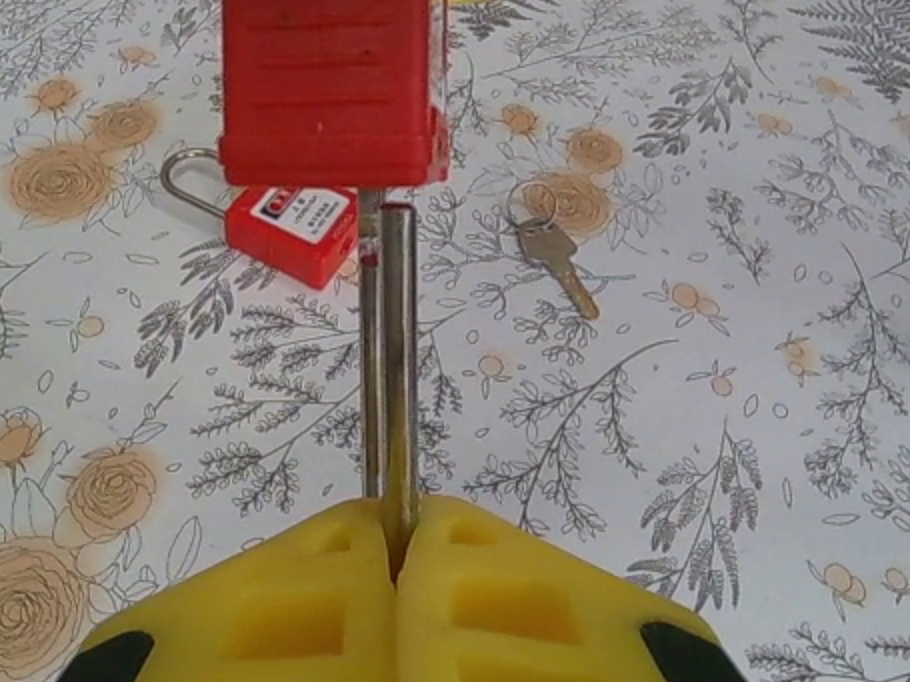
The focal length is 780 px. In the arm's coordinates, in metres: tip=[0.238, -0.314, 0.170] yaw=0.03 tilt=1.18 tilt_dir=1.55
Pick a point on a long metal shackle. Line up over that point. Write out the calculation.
Long metal shackle: at (391, 359)
Going straight down, the gripper lands at: (395, 542)
Gap right in the picture: about -0.003 m
Gap up in the picture: about 0.009 m
Picture right, in the arm's axes = (cos(yaw), sin(yaw)) = (cos(0.03), sin(0.03)) = (1.000, 0.030)
Picture up, in the arm's axes = (-sin(yaw), cos(yaw)) = (-0.030, 1.000)
Move = gap right * picture right + gap up * picture up = -0.003 * (1.000, 0.030) + 0.009 * (-0.030, 1.000) = (-0.003, 0.009) m
New position = tip + move = (0.238, -0.314) + (-0.003, 0.009) = (0.235, -0.305) m
Distance to move = sqrt((-0.003)^2 + 0.009^2) = 0.009 m
Lined up before the move (within 0.02 m)? 0.009 < 0.02, so yes
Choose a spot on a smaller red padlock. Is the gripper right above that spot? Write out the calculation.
Smaller red padlock: at (289, 227)
Going straight down, the gripper lands at: (395, 542)
Gap right in the picture: about -0.025 m
Gap up in the picture: about 0.171 m
Picture right, in the arm's axes = (cos(yaw), sin(yaw)) = (cos(0.03), sin(0.03)) = (1.000, 0.030)
Picture up, in the arm's axes = (-sin(yaw), cos(yaw)) = (-0.030, 1.000)
Move = gap right * picture right + gap up * picture up = -0.025 * (1.000, 0.030) + 0.171 * (-0.030, 1.000) = (-0.030, 0.170) m
New position = tip + move = (0.238, -0.314) + (-0.030, 0.170) = (0.208, -0.144) m
Distance to move = sqrt((-0.030)^2 + 0.170^2) = 0.173 m
Lined up (within 0.02 m)? 0.173 >= 0.02, so no
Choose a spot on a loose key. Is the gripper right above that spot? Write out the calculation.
Loose key: at (551, 253)
Going straight down, the gripper lands at: (395, 542)
Gap right in the picture: about 0.085 m
Gap up in the picture: about 0.183 m
Picture right, in the arm's axes = (cos(yaw), sin(yaw)) = (cos(0.03), sin(0.03)) = (1.000, 0.030)
Picture up, in the arm's axes = (-sin(yaw), cos(yaw)) = (-0.030, 1.000)
Move = gap right * picture right + gap up * picture up = 0.085 * (1.000, 0.030) + 0.183 * (-0.030, 1.000) = (0.080, 0.186) m
New position = tip + move = (0.238, -0.314) + (0.080, 0.186) = (0.318, -0.128) m
Distance to move = sqrt(0.080^2 + 0.186^2) = 0.202 m
Lined up (within 0.02 m)? 0.202 >= 0.02, so no
